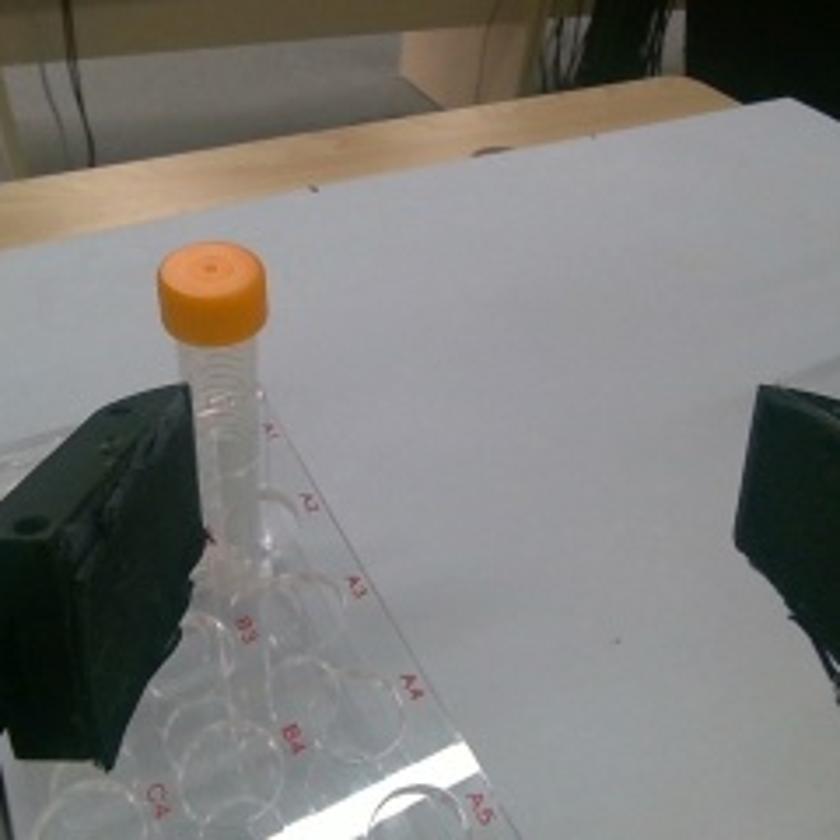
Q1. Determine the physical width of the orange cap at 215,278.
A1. Around 2.0 cm across.

